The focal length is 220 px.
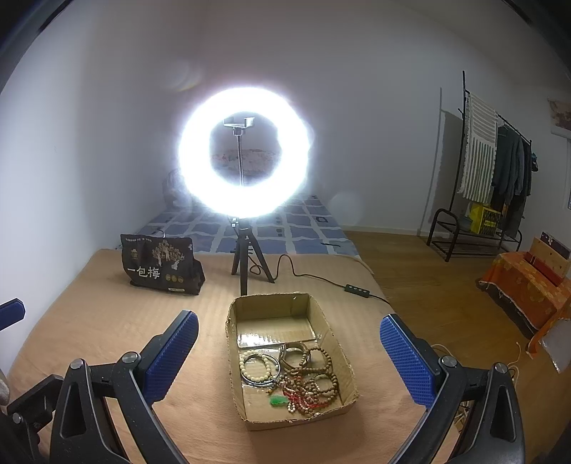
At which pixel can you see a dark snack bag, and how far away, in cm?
[160,266], 49.3 cm

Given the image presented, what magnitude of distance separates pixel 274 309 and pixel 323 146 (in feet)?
4.892

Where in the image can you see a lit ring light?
(243, 151)

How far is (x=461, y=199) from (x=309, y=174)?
170.2cm

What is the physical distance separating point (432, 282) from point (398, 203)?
2.917 ft

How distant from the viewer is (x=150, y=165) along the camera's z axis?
951 millimetres

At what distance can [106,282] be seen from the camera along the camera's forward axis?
0.492m

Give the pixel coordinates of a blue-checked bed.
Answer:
(285, 225)

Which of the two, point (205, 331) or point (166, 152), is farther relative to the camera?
point (166, 152)

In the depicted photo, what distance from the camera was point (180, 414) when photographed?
239 mm

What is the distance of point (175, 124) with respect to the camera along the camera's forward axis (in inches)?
44.39

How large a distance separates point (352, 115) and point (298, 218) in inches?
41.98

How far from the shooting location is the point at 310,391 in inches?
11.76

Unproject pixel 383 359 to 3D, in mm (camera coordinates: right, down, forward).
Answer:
(193, 224, 369)

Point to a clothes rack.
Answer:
(496, 167)

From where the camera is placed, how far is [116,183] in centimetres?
68.9

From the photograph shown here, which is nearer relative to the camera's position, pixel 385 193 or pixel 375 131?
pixel 375 131

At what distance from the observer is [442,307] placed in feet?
3.289

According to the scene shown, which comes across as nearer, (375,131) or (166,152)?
(166,152)

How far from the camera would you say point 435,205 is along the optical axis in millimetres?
1849

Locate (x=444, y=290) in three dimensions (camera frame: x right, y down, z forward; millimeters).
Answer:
(1030, 276, 1149)
